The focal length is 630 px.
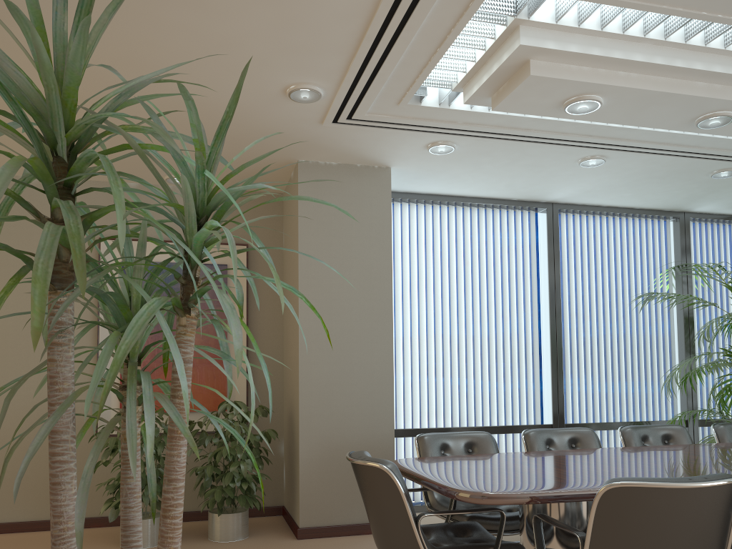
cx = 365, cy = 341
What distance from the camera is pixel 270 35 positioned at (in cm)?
329

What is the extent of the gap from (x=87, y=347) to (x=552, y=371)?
567 centimetres

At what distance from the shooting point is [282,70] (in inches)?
144

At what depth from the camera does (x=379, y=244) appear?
17.3 ft

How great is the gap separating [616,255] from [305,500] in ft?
13.8

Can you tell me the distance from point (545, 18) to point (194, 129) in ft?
8.79

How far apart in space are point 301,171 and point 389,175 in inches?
29.7

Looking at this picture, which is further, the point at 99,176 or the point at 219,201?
the point at 99,176

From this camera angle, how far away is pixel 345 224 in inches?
205

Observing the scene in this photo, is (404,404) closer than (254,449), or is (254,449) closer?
(254,449)

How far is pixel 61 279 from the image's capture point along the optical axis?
1.14 meters

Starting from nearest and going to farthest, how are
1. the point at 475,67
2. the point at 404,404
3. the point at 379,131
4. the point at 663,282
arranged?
1. the point at 475,67
2. the point at 379,131
3. the point at 404,404
4. the point at 663,282

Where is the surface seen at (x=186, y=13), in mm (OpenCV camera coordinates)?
(-878, -1604, 3080)

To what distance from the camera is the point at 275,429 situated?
588 centimetres

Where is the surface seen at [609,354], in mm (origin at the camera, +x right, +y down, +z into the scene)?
(2572, 134, 6660)

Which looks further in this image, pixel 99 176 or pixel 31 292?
pixel 99 176

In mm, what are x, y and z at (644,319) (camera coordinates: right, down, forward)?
(3022, -243, 6842)

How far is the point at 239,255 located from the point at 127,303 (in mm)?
4610

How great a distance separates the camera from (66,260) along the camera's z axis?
115cm

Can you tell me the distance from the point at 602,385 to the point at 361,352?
2.91m

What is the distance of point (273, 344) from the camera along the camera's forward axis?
5.92m

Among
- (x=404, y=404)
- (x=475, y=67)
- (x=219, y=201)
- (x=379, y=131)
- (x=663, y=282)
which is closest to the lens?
(x=219, y=201)

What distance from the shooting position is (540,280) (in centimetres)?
655
